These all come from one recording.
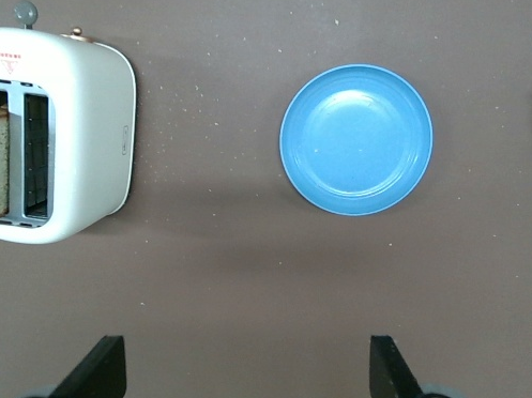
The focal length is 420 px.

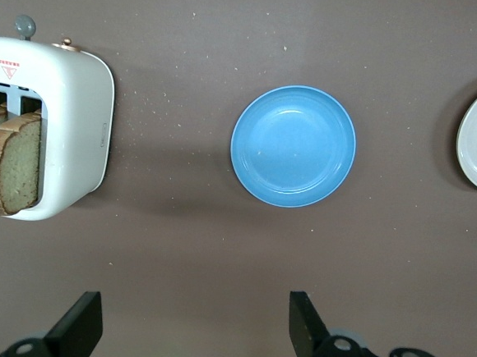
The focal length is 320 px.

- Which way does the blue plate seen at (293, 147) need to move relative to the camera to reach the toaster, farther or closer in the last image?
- closer
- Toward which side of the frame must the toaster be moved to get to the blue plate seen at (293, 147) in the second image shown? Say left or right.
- right
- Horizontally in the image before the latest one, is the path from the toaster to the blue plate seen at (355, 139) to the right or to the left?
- right
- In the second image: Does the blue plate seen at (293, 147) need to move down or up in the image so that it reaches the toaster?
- up
